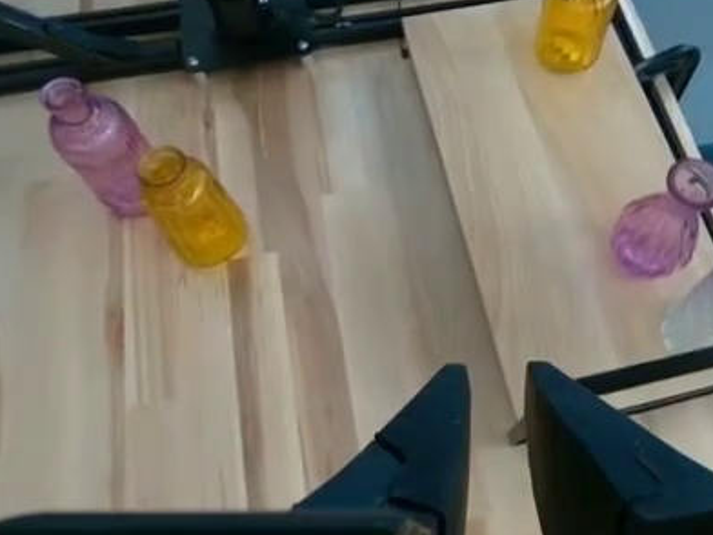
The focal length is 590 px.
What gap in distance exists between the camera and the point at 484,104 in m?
0.521

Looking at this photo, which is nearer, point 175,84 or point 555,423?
point 555,423

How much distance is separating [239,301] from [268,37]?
27.0cm

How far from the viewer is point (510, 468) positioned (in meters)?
0.436

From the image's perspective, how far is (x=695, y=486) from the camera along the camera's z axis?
0.184ft

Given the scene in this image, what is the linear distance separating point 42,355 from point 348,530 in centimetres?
54.8

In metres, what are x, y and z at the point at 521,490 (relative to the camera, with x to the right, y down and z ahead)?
(0.125, 0.169, 0.429)

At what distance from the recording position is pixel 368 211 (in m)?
0.540

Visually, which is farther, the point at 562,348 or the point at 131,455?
the point at 131,455

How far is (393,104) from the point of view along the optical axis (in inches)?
23.08

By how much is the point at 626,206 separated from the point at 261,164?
1.086 feet

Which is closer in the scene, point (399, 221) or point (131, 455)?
point (131, 455)

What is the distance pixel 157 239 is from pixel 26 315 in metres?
0.121

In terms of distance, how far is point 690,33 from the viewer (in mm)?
1668

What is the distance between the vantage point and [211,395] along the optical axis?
1.599ft

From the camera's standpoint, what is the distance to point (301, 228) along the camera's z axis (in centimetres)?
54.1

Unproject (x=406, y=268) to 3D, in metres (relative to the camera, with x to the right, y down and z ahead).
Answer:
(0.045, 0.001, 0.514)

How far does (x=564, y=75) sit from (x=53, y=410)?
0.517 metres

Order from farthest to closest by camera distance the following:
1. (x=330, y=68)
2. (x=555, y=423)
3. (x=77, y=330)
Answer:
(x=330, y=68) → (x=77, y=330) → (x=555, y=423)

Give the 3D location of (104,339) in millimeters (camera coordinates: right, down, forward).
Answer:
(-205, 60, 518)

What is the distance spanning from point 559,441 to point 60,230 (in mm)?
570

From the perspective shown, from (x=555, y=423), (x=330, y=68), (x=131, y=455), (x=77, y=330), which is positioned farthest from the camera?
(x=330, y=68)

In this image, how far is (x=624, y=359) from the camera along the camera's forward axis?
16.29 inches
